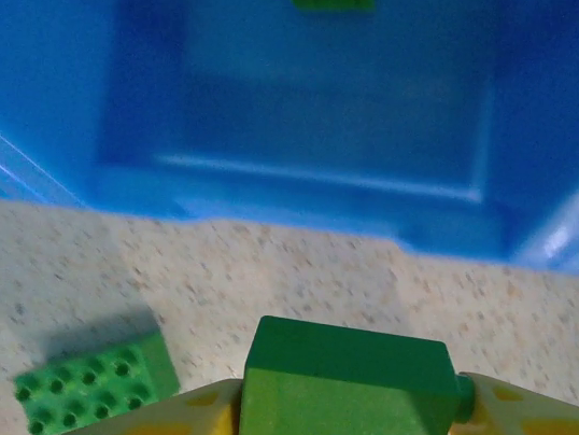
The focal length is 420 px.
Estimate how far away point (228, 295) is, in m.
0.192
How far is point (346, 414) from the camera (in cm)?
7.5
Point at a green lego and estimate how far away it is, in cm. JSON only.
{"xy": [73, 393], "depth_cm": 18.3}
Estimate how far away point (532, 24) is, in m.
0.136
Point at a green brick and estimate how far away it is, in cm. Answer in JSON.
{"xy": [350, 409], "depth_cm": 7.5}
